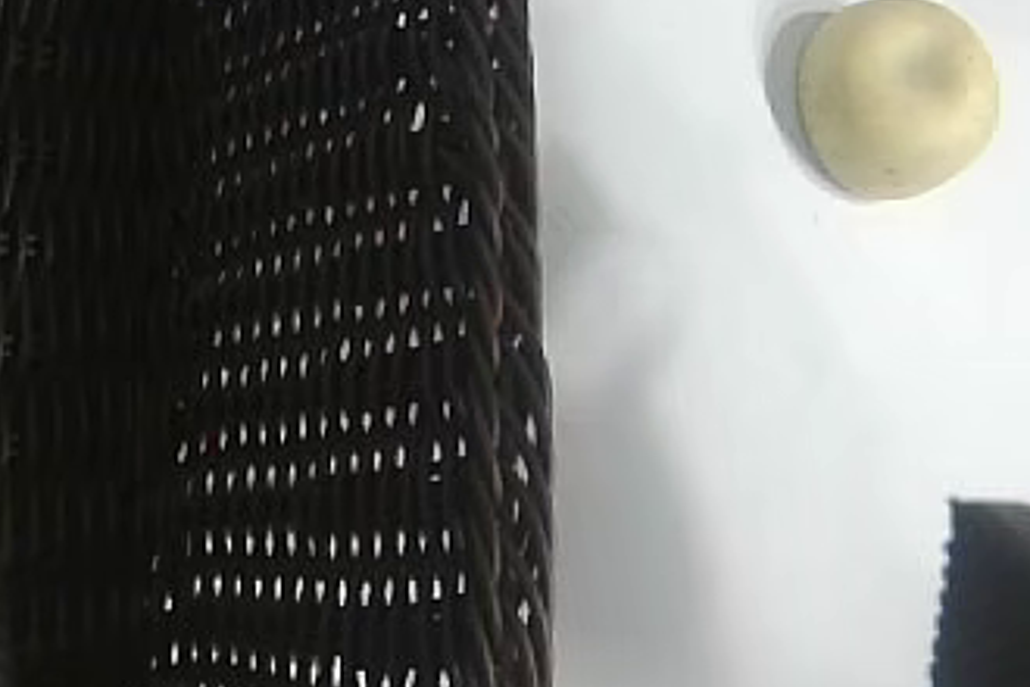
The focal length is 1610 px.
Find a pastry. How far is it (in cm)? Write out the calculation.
Position in the image: (903, 95)
Opposite edges: (800, 98), (997, 98)
Apparent size = 997 - 800 = 197 px
Real size ≈ 7.8 cm
Depth = focal length * real size / apparent size = 1610 * 7.8 / 197 = 63.7 cm
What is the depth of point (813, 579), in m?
0.55
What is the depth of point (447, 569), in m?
0.31
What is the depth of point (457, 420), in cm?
31.7
